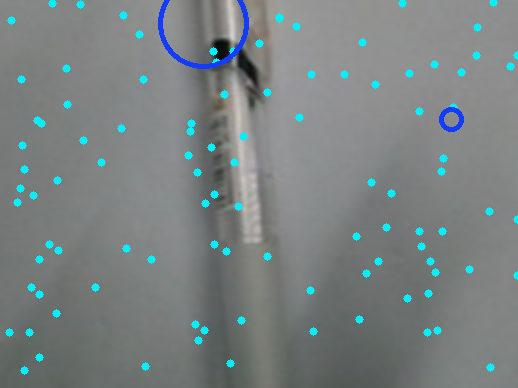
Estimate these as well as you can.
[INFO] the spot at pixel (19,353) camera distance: 118 mm
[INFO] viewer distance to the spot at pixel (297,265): 135 mm
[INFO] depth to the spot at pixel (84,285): 124 mm
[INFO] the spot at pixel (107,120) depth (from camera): 135 mm
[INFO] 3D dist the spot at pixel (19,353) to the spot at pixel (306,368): 55 mm
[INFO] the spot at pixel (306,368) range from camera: 130 mm
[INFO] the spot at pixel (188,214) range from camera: 133 mm
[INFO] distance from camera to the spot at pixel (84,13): 140 mm
